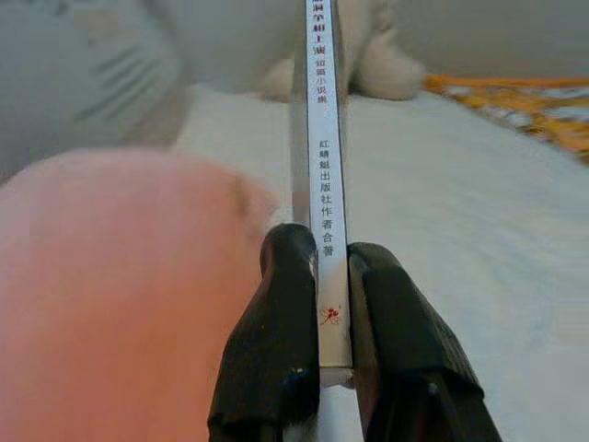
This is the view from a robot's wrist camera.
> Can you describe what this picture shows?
A black gripper holds a thin book with Chinese characters on its white spine above a pale surface, with a blurry pink object on the left and soft-looking grey and beige things behind.
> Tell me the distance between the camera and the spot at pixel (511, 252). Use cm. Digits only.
45.7
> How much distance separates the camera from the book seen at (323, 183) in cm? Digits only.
10.6
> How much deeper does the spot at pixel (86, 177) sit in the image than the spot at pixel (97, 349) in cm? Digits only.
11.7
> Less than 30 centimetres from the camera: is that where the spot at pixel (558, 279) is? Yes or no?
No.
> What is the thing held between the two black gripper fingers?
A thin book, spine facing up
